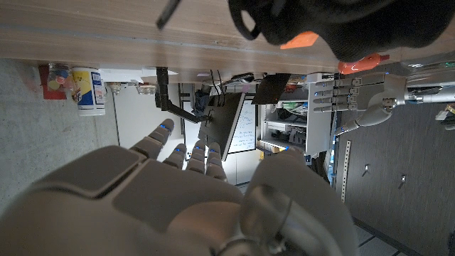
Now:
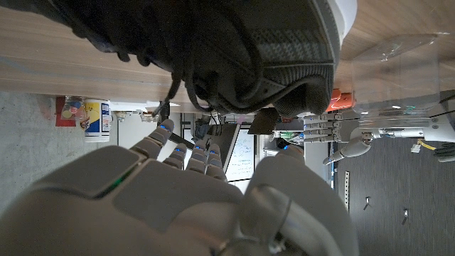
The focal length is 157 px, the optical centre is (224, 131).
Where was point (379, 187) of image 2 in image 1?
[379, 155]
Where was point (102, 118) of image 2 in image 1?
[94, 89]
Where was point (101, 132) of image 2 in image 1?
[95, 105]
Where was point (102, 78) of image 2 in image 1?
[84, 33]
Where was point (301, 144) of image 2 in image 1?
[304, 114]
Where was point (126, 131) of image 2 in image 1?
[123, 104]
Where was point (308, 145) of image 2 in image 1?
[312, 115]
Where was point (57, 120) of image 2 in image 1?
[45, 92]
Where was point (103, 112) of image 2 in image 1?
[94, 82]
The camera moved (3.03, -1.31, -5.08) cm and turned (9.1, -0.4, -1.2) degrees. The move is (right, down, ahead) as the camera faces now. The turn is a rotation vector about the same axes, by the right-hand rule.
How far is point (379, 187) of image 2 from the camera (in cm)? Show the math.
In image 1: (379, 155)
Lens distortion: small, but non-square pixels can throw off triangulation
Depth ≈ 164.5 cm
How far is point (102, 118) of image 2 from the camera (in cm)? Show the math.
In image 1: (94, 89)
Lens distortion: small
With the camera's turn undone = (94, 89) rotated by (-9.1, 0.4, 1.2) degrees = (100, 112)
Disparity in y = 112 - 118 = -6 px, too small to triangulate
Depth ≈ 84.3 cm
